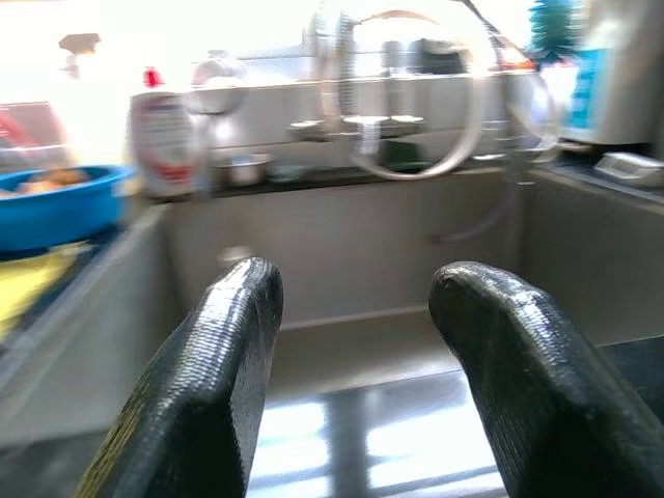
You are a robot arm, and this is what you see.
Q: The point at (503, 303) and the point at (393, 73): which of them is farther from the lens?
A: The point at (393, 73)
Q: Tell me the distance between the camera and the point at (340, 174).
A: Roughly 59.4 cm
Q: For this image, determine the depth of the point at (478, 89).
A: Roughly 60.5 cm
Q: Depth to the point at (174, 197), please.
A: Roughly 55.8 cm
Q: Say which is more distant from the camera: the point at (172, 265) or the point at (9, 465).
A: The point at (172, 265)
